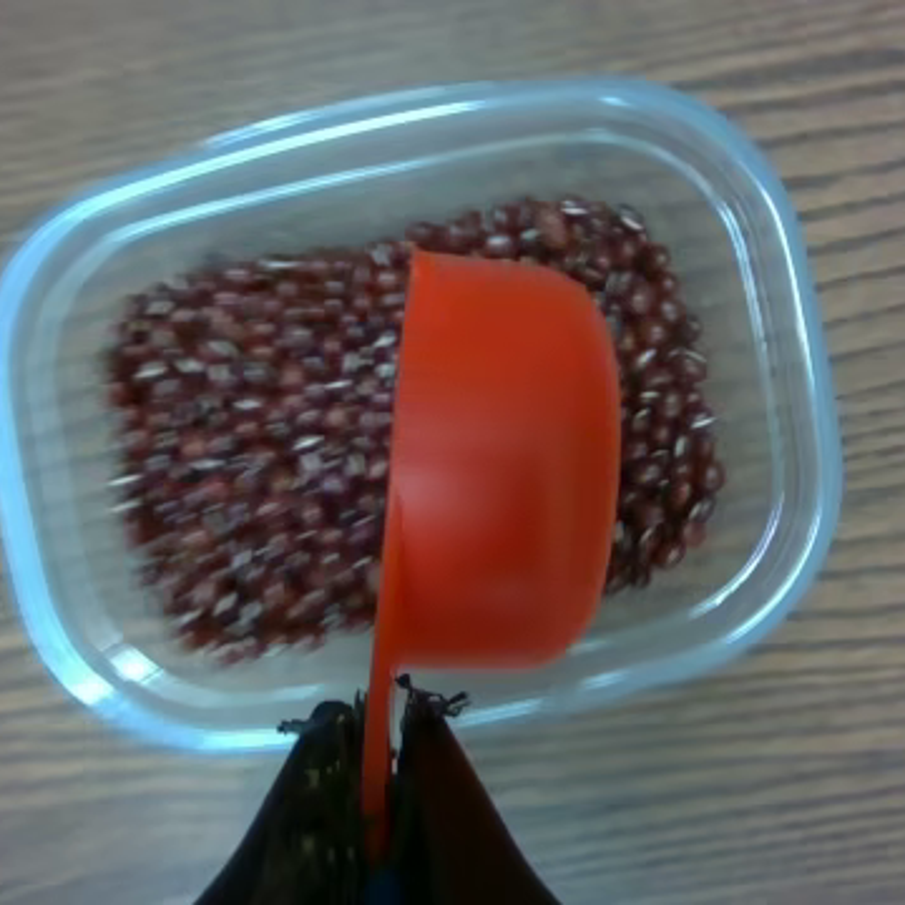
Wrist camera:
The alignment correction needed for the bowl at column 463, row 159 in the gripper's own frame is 1.7 cm to the right and 5.1 cm up.
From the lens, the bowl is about 22.1 cm away.
